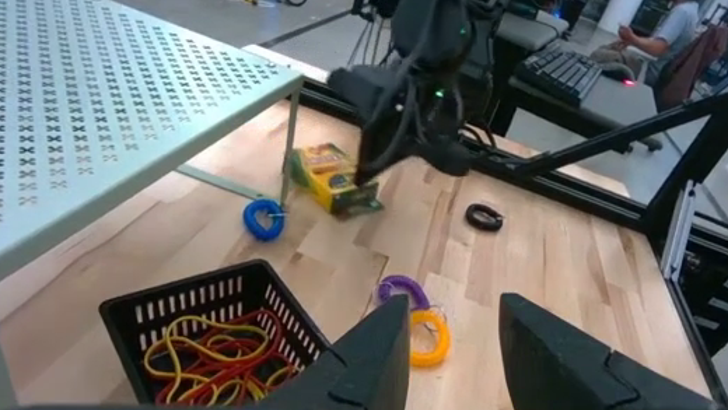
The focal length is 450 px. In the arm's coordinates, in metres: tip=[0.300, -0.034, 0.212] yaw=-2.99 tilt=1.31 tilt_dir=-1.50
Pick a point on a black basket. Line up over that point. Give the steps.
Black basket: at (224, 294)
Where the gripper would land: below the picture
Error right in the picture: about -0.102 m
Error up in the picture: about 0.171 m
Picture right, in the arm's axes = (cos(yaw), sin(yaw)) = (cos(-2.99), sin(-2.99)) = (-0.989, -0.151)
Picture up, in the arm's axes = (-sin(yaw), cos(yaw)) = (0.151, -0.989)
Move = error right * picture right + error up * picture up = -0.102 * (-0.989, -0.151) + 0.171 * (0.151, -0.989) = (0.127, -0.154) m
Goal = tip + move = (0.300, -0.034) + (0.127, -0.154) = (0.427, -0.188) m
Length of the move = sqrt(0.127^2 + (-0.154)^2) = 0.200 m
Lined up to begin with (within 0.02 m)? 0.200 >= 0.02, so no
